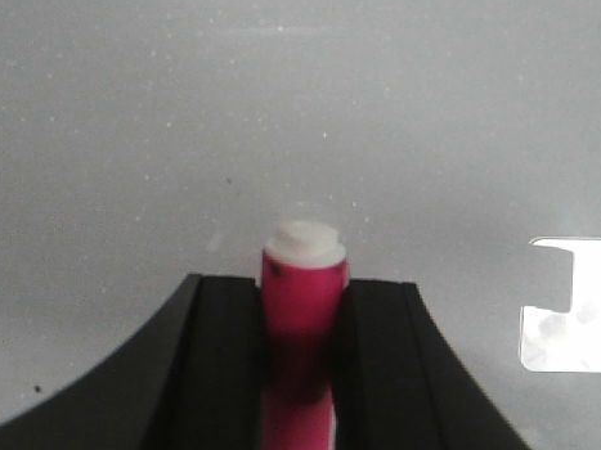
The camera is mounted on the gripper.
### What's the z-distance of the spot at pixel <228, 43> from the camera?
About 0.119 meters

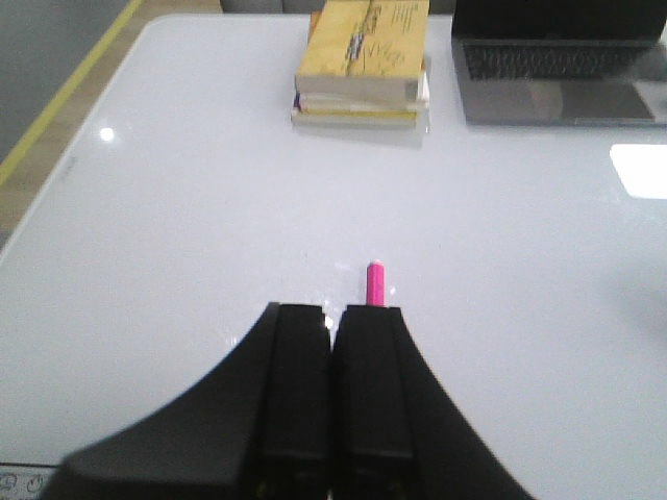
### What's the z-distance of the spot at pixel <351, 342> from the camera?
About 0.099 meters

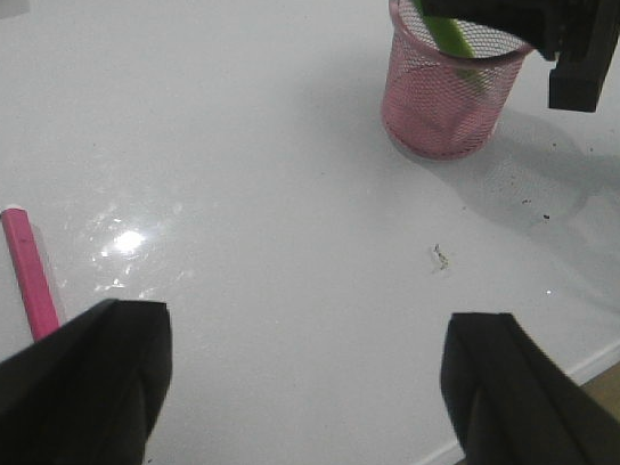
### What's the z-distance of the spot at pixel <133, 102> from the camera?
About 0.413 meters

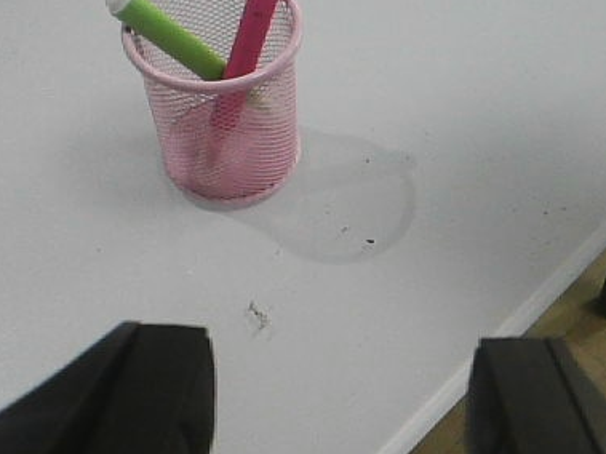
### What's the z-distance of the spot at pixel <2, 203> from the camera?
About 0.453 meters

